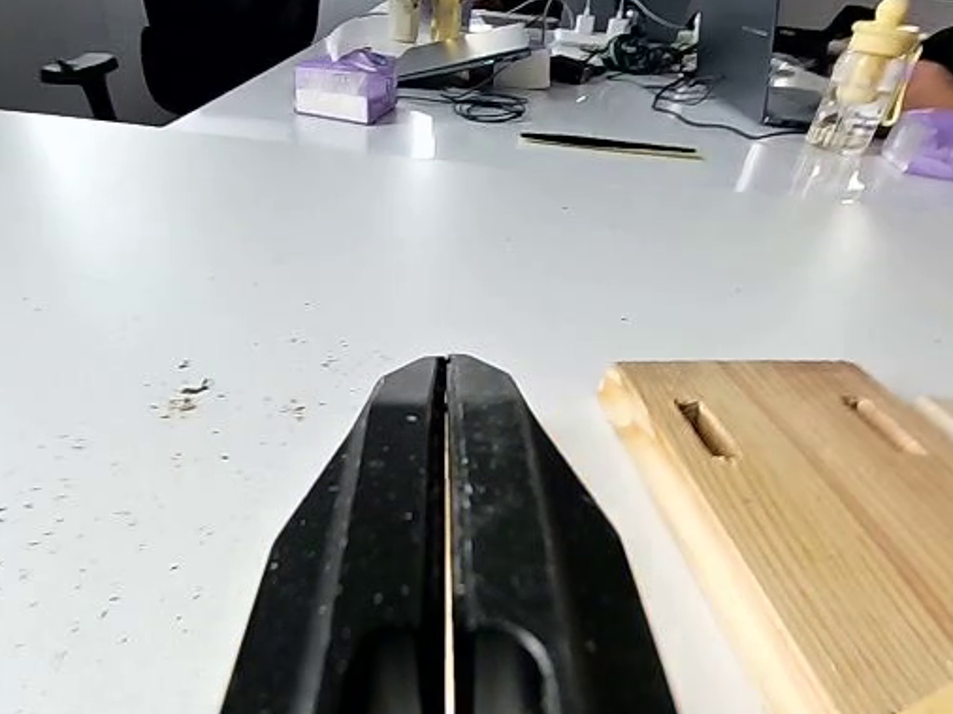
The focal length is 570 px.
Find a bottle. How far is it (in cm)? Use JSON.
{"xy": [865, 98], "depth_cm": 72.4}
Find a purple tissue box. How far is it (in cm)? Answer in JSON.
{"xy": [355, 89], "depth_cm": 67.8}
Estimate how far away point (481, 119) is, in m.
0.76
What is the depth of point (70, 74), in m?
1.19
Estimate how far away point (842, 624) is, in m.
0.18
